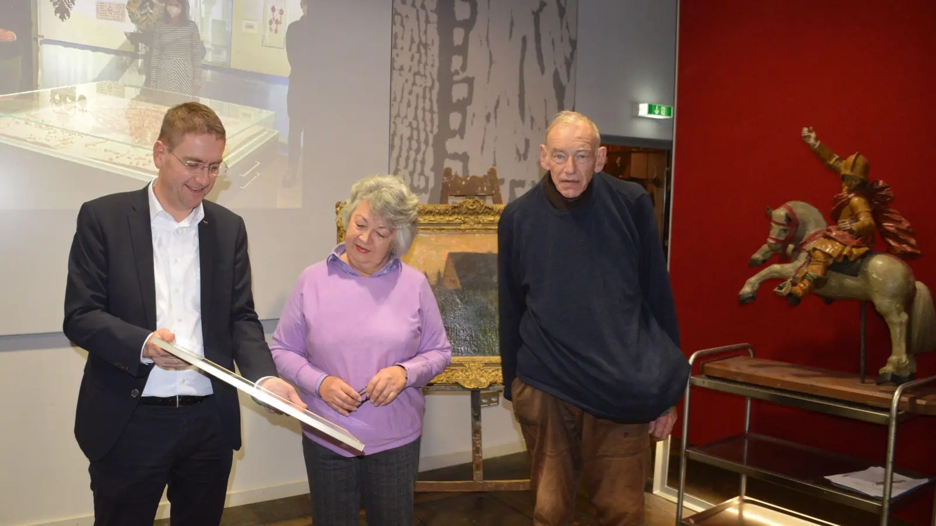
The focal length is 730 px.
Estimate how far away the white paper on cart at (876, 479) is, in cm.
268.0
